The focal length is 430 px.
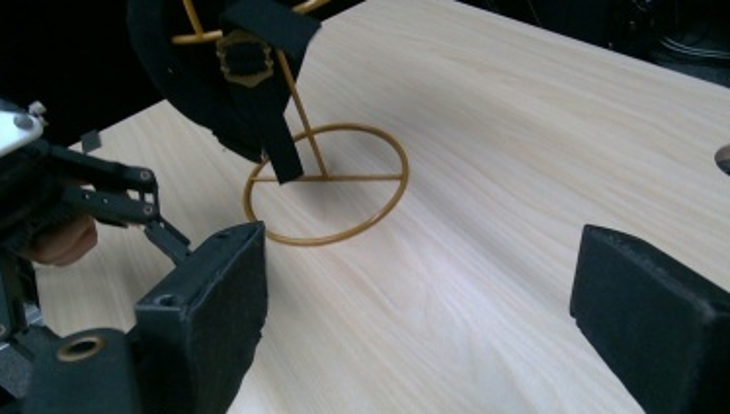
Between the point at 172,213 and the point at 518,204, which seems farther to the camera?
the point at 172,213

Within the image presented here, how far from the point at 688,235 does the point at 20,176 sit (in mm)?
417

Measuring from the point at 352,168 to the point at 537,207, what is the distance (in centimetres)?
17.2

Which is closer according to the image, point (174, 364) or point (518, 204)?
point (174, 364)

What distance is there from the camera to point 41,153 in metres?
0.241

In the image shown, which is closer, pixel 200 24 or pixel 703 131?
pixel 200 24

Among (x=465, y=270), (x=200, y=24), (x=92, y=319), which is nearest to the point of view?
(x=200, y=24)

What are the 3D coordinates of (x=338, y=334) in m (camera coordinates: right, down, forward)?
(-0.018, 0.089, 0.294)

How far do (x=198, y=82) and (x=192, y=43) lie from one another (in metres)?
0.026

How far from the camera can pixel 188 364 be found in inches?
2.54

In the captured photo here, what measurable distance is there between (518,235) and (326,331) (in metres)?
0.159

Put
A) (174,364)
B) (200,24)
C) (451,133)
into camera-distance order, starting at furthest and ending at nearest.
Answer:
(451,133) > (200,24) > (174,364)

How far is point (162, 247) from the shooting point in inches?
9.83

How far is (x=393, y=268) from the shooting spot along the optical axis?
1.056 feet

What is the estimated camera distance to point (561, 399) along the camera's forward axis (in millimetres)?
236

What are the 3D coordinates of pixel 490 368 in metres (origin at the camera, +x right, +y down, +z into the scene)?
(0.078, 0.099, 0.257)

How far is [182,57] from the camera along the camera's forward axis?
0.798 ft

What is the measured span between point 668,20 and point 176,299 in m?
1.828

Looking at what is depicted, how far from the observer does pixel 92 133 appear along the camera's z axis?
1.812 feet

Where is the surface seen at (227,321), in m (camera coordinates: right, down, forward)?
(-0.024, 0.020, 0.075)

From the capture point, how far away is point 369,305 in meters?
0.304

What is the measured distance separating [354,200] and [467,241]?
109mm

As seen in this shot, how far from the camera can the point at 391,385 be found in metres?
0.263
